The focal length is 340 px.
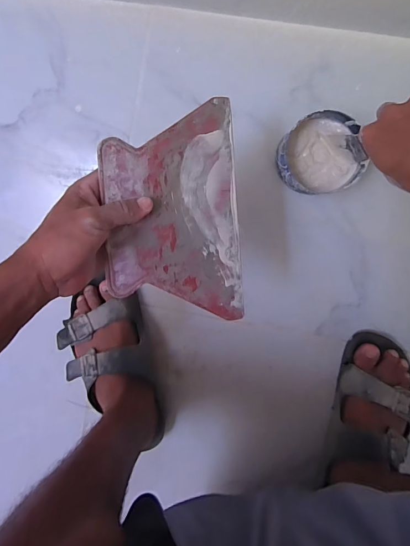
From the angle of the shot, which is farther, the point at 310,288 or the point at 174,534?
the point at 310,288

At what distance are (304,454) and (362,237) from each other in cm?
31.8

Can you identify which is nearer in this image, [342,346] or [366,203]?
[366,203]

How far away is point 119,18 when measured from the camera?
441mm

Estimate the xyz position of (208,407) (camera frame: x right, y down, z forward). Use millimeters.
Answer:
(7, 186, 569)

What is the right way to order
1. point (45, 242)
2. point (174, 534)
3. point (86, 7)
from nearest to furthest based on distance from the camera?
point (45, 242), point (174, 534), point (86, 7)

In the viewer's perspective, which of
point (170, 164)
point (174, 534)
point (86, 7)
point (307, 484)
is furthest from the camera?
point (307, 484)

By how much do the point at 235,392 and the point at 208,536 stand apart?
0.204 metres

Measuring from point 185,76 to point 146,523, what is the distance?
1.789 ft

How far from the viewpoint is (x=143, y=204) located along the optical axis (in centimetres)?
30.2

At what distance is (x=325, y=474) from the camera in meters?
0.545

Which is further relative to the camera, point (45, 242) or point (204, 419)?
point (204, 419)

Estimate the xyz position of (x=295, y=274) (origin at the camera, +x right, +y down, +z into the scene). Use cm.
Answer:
(13.7, -0.6, 52.4)

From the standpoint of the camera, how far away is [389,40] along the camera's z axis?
441 mm

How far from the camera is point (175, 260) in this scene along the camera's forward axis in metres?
0.337

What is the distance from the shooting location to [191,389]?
1.873 feet

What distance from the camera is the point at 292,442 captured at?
1.834 feet

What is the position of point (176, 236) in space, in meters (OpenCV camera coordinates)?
(-0.027, -0.039, 0.332)

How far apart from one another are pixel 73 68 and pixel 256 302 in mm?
454

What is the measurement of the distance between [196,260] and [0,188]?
0.365m

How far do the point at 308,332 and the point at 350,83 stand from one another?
0.374 meters

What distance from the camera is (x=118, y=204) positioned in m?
0.290

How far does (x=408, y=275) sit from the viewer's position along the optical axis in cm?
51.3
